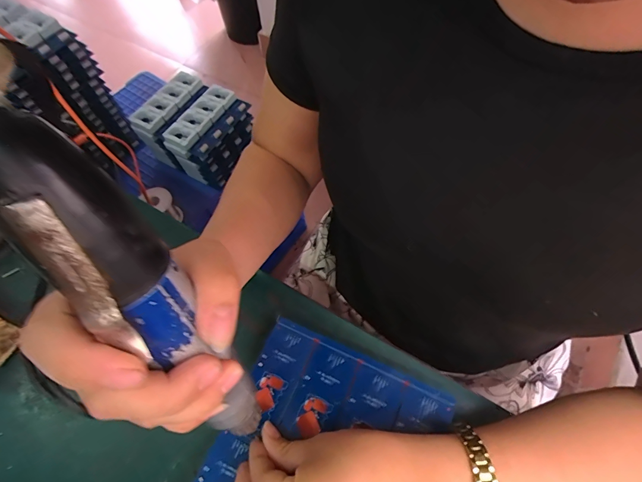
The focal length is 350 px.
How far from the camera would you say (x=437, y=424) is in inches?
10.74

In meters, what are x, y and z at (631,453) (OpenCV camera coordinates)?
(0.197, 0.135, 0.224)

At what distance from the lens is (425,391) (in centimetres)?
28.5

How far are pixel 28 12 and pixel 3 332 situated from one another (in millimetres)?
614

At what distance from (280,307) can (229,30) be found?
1.88 m

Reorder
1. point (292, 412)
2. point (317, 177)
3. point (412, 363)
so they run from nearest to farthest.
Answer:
1. point (292, 412)
2. point (412, 363)
3. point (317, 177)

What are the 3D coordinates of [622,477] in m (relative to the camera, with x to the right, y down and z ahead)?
(0.188, 0.148, 0.221)

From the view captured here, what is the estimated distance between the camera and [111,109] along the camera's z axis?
763mm

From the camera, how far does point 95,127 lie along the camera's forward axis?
765 mm

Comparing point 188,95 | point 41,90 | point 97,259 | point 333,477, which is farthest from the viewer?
point 188,95

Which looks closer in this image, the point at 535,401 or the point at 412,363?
the point at 412,363

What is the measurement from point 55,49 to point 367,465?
30.77 inches

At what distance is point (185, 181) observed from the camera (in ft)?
2.98

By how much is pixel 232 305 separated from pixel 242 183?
187 mm

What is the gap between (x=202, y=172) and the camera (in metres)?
0.75

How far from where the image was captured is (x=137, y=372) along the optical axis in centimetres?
12.6

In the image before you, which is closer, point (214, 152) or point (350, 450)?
point (350, 450)

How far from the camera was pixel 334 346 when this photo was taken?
30.4cm

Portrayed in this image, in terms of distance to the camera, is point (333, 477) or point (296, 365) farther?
point (296, 365)

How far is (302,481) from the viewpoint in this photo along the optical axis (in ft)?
0.68

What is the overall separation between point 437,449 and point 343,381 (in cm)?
8.7

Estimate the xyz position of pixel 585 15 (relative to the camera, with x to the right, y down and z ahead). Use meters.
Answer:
(0.108, -0.092, 0.144)

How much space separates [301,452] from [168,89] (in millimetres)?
760
